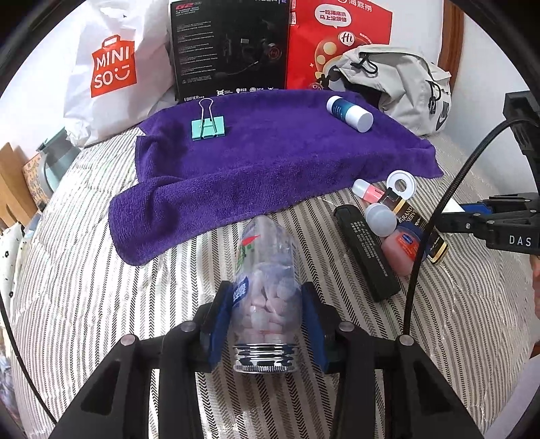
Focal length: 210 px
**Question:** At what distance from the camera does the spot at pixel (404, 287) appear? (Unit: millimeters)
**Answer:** 125 mm

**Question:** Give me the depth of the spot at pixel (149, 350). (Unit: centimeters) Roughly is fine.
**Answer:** 6 cm

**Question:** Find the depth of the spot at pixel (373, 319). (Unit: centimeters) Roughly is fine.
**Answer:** 11 cm

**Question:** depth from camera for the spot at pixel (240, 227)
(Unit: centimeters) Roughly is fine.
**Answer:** 15 cm

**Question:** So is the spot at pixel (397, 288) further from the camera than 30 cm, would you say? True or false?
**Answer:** False

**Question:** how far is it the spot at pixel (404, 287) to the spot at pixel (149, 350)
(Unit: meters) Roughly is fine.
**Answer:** 0.16 m

